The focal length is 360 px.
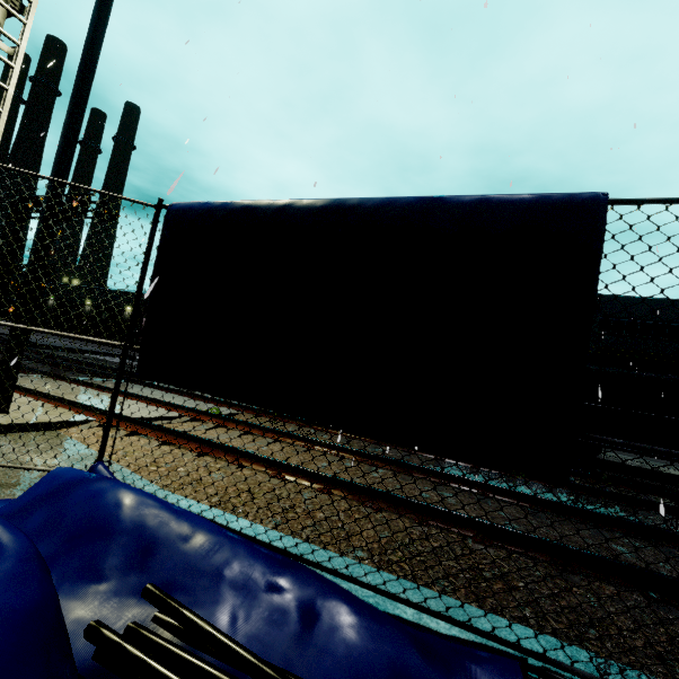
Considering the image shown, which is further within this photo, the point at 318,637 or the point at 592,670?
the point at 592,670

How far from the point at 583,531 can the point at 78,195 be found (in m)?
25.8

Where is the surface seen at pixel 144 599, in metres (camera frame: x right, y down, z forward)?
(-1.09, 1.45, 2.00)

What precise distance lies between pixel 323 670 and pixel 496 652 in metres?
1.09

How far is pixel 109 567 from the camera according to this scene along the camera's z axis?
7.54 feet

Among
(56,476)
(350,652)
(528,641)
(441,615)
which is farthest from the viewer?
(56,476)

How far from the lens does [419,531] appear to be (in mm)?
3839

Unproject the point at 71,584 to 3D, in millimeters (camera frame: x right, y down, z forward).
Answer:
(-1636, 1496, 2189)

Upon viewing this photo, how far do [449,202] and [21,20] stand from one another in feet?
32.6

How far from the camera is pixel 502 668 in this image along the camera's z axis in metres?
2.00

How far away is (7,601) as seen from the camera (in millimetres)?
1375

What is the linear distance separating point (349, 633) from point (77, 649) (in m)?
1.43

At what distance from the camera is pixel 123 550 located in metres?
2.39

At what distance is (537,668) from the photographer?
2.25m

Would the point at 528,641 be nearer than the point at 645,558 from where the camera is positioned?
Yes

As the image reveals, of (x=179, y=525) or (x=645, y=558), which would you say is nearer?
(x=179, y=525)

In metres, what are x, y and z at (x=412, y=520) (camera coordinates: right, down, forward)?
(0.84, 2.07, 4.11)

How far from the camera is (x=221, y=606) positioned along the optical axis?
216cm

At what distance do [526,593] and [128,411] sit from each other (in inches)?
295

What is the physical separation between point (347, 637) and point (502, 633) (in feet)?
4.55

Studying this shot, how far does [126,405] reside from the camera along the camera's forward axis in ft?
26.5

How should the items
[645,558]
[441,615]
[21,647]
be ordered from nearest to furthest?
[21,647] → [441,615] → [645,558]

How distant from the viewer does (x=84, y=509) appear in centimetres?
265
